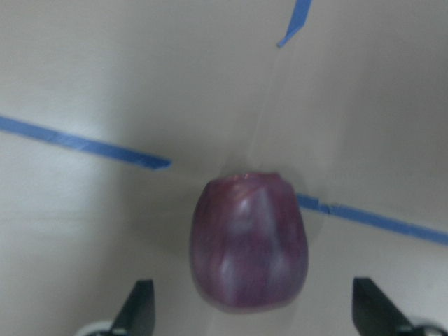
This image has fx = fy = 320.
Input: Are the gripper fingertips closer than 4 cm to the maroon apple located at (249, 246)? Yes or no?
Output: Yes.
